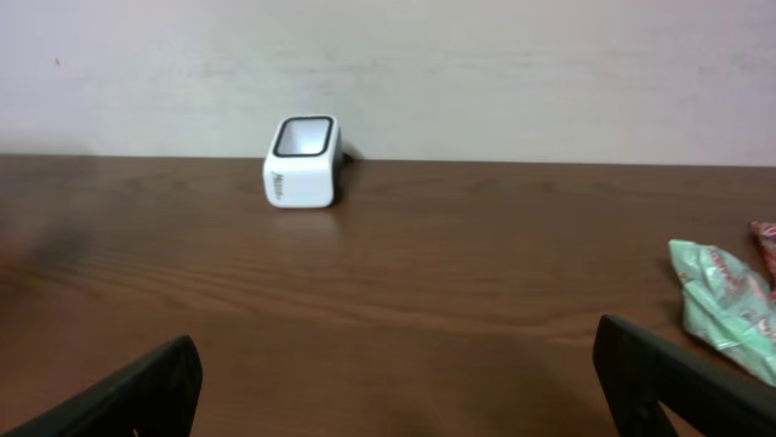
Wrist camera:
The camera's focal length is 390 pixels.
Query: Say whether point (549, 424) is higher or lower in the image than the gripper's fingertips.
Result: Lower
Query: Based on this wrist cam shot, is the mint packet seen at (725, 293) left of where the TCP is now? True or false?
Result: False
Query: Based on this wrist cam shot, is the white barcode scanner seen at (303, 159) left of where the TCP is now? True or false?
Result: True
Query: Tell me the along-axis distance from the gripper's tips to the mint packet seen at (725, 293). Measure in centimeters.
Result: Approx. 15.9 cm
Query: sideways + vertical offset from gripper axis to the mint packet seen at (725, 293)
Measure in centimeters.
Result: 24.1 cm to the right; 9.3 cm down
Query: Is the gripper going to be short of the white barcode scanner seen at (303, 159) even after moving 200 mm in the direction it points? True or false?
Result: True
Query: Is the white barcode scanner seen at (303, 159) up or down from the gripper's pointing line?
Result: Down
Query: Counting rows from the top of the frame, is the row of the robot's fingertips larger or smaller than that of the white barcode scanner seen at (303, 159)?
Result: Larger
